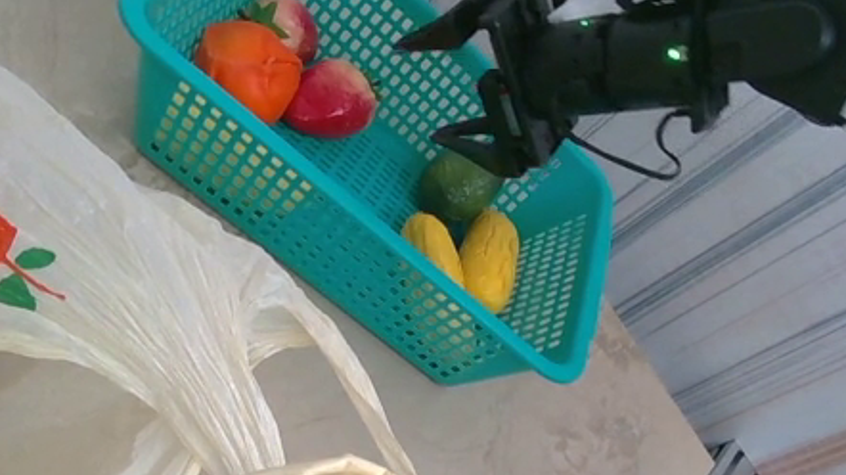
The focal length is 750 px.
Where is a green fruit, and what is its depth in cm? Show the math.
Location: (460, 190)
Edges: (423, 174), (486, 205)
Size in the image = √((486 - 423)² + (205 - 174)²) = 70 px
Real size ≈ 5.8 cm
Distance from the camera = focal length × real size / size in the image = 750 × 5.8 / 70 = 62.1 cm
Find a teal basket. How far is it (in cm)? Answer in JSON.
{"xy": [328, 205], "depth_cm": 43.1}
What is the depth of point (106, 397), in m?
0.396
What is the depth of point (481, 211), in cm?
62.3
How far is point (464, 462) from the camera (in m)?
0.536
